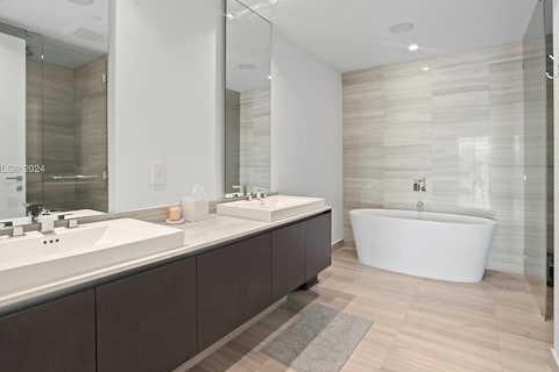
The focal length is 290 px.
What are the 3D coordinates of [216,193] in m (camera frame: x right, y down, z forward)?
(-0.49, 0.05, 2.25)

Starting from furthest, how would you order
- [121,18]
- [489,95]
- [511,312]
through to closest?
[489,95]
[511,312]
[121,18]

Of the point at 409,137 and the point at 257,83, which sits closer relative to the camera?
the point at 257,83

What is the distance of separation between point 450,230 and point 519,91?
5.70 ft

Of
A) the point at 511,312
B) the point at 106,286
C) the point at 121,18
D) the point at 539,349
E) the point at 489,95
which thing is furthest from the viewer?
the point at 489,95

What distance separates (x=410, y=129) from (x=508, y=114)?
3.22ft

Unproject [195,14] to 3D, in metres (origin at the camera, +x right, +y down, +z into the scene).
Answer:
(-0.61, -1.24, 2.01)

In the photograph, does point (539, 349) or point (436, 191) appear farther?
point (436, 191)

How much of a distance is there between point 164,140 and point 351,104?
3.00 meters

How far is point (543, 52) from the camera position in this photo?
2177 millimetres

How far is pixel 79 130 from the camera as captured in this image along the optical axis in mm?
1505

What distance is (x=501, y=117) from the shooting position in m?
3.32

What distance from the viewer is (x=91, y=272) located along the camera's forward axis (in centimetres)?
105

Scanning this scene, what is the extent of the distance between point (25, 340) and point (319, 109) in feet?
10.9

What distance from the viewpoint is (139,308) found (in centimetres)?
118

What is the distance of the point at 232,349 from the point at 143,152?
1.38 meters

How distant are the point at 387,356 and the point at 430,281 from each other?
1.46 m

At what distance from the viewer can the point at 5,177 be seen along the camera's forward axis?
4.15 ft

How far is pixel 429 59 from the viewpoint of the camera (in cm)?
362

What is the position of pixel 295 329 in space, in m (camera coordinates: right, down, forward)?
(0.11, 1.03, 2.18)

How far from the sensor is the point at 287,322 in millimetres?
2279

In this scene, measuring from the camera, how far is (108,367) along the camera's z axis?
110 centimetres

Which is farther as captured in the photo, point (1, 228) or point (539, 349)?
point (539, 349)
